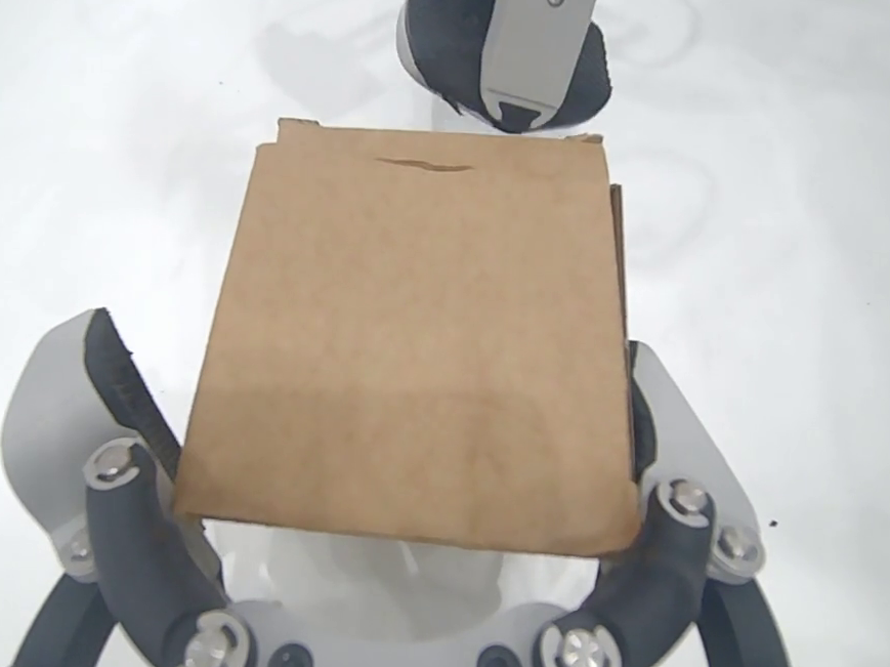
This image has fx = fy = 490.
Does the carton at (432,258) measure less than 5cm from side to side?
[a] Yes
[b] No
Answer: [b]
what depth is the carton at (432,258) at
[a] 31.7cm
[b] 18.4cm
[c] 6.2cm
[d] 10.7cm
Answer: [d]
